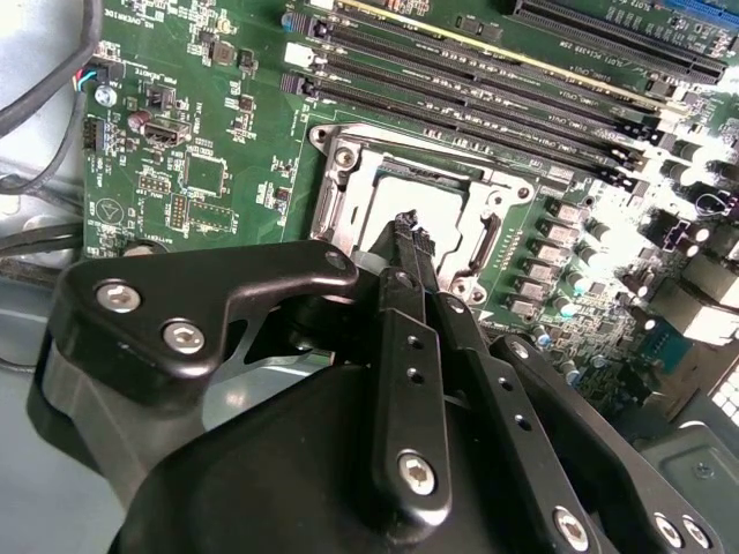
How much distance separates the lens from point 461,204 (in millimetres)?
202

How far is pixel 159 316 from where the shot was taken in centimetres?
7.3

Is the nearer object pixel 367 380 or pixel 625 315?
pixel 367 380

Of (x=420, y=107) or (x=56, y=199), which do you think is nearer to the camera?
(x=420, y=107)

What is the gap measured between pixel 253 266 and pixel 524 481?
65 millimetres

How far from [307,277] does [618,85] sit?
0.163 metres

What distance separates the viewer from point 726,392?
0.212 metres

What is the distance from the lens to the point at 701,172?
201mm

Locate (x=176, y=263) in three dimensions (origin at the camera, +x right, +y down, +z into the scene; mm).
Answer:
(-36, -2, 86)

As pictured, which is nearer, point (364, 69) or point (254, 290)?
point (254, 290)

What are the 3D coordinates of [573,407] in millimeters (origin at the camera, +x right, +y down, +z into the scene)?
(46, 30, 101)

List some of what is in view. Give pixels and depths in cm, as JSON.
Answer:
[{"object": "cover", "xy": [492, 212], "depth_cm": 20.7}, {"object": "cpu", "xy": [415, 199], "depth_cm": 19.9}]

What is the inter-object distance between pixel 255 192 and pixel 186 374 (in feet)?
0.488

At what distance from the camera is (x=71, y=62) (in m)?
0.156

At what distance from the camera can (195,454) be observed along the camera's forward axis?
0.202 ft

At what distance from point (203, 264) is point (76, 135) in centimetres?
16.1

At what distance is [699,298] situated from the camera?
21.2 centimetres

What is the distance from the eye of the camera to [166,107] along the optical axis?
0.605 ft
